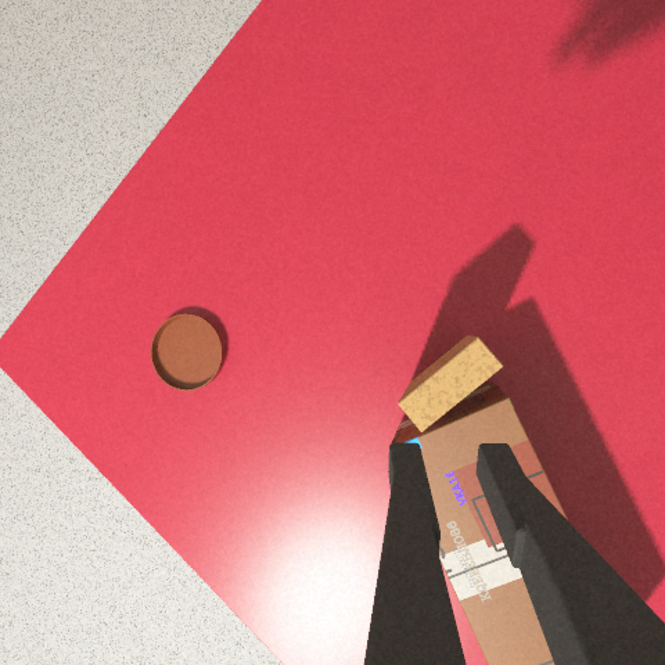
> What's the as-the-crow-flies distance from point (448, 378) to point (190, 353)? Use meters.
0.29
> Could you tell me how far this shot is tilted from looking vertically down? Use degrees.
12
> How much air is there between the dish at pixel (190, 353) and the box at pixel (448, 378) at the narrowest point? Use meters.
0.18
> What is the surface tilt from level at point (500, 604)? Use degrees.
0
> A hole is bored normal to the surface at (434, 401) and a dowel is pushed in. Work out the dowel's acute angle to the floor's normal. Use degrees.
0
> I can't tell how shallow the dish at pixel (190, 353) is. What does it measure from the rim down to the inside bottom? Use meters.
0.01
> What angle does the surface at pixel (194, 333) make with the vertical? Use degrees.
90
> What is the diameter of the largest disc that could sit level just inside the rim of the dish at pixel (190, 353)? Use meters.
0.07
